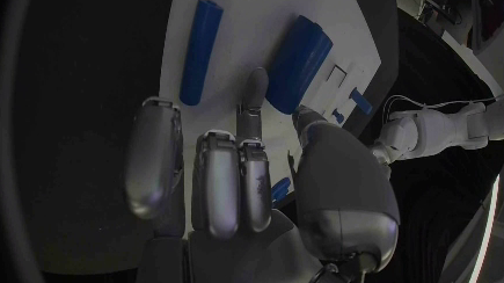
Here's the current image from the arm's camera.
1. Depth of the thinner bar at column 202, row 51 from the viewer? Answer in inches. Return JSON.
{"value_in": 2.9}
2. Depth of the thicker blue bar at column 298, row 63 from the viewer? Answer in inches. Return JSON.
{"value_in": 4.2}
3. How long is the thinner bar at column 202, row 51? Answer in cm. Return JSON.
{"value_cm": 4.9}
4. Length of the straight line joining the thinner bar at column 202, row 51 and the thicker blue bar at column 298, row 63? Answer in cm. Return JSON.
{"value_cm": 6.5}
